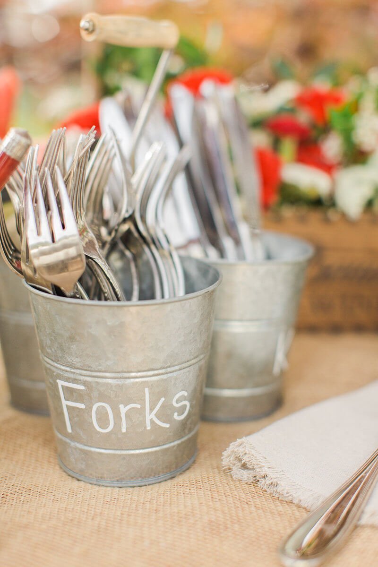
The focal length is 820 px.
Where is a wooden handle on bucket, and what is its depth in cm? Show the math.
Location: (130, 31)
Edge pixels: (80, 25), (178, 36)
Size in the image = √((178 - 80)² + (36 - 25)²) = 99 px
Actual size ≈ 7.4 cm
Depth = focal length · actual size / size in the image = 820 · 7.4 / 99 = 61.3 cm
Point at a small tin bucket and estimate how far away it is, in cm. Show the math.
Location: (127, 380)
Edge pixels: (100, 484), (185, 258)
Size in the image = √((185 - 100)² + (484 - 258)²) = 241 px
Actual size ≈ 15.5 cm
Depth = focal length · actual size / size in the image = 820 · 15.5 / 241 = 52.7 cm
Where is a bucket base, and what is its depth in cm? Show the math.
Location: (129, 482)
Edge pixels: (67, 473), (188, 468)
Size in the image = √((188 - 67)² + (473 - 468)²) = 121 px
Actual size ≈ 8.0 cm
Depth = focal length · actual size / size in the image = 820 · 8.0 / 121 = 54.2 cm
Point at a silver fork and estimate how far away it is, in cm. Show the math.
Location: (84, 229)
Edge pixels: (80, 138), (107, 300)
Size in the image = √((107 - 80)² + (300 - 138)²) = 164 px
Actual size ≈ 10.5 cm
Depth = focal length · actual size / size in the image = 820 · 10.5 / 164 = 52.5 cm
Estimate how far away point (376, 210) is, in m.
0.881
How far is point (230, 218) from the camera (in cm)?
68.6
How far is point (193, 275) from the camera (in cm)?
60.0
